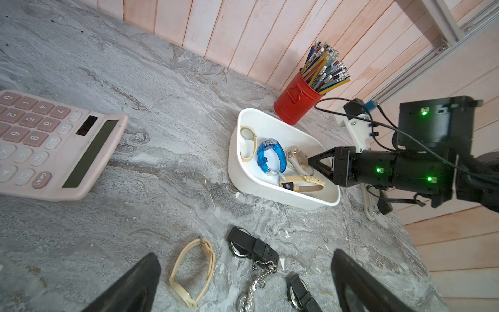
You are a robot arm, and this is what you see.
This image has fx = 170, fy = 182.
Where does the beige-strapped watch at pixel (179, 289) sit relative to the end effector, in its frame, along all three axes? Answer in mm.
=> Left by 71 millimetres, down by 115 millimetres and forward by 47 millimetres.
Is the tan watch at pixel (290, 178) left or right of the gripper, and by how much? Answer in mm.
=> Right by 93 millimetres.
What's the approach distance from the fingertips to the tan watch at pixel (290, 178)? Answer in mm.
=> 244 millimetres.
